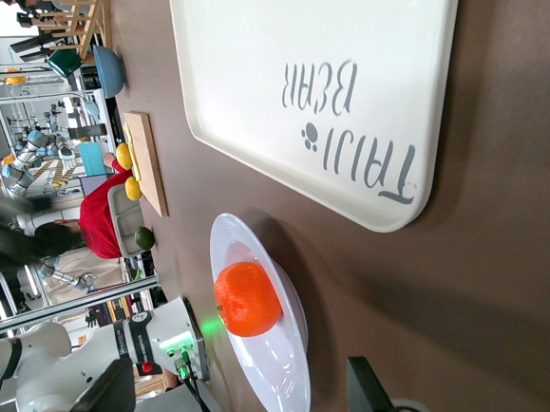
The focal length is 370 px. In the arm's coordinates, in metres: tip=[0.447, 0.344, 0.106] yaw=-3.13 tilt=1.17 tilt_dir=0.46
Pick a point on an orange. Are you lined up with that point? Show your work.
Orange: at (249, 308)
Where the gripper would land if lowered straight down: (414, 294)
Error right in the image: about -0.131 m
Error up in the image: about -0.098 m
Image right, in the arm's axes = (cos(yaw), sin(yaw)) = (cos(-3.13), sin(-3.13)) = (-1.000, -0.012)
Image up, in the arm's axes = (-sin(yaw), cos(yaw)) = (0.012, -1.000)
Move = error right * image right + error up * image up = -0.131 * (-1.000, -0.012) + (-0.098) * (0.012, -1.000) = (0.130, 0.100) m
New position = tip + move = (0.447, 0.344) + (0.130, 0.100) = (0.577, 0.444) m
Distance to move = sqrt(0.130^2 + 0.100^2) = 0.164 m
Lined up (within 0.02 m)? 0.164 >= 0.02, so no
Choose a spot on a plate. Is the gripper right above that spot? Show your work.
Plate: at (273, 360)
Where the gripper would land if lowered straight down: (414, 294)
Error right in the image: about -0.137 m
Error up in the image: about -0.190 m
Image right, in the arm's axes = (cos(yaw), sin(yaw)) = (cos(-3.13), sin(-3.13)) = (-1.000, -0.012)
Image up, in the arm's axes = (-sin(yaw), cos(yaw)) = (0.012, -1.000)
Move = error right * image right + error up * image up = -0.137 * (-1.000, -0.012) + (-0.190) * (0.012, -1.000) = (0.135, 0.192) m
New position = tip + move = (0.447, 0.344) + (0.135, 0.192) = (0.582, 0.536) m
Distance to move = sqrt(0.135^2 + 0.192^2) = 0.235 m
Lined up (within 0.02 m)? 0.235 >= 0.02, so no
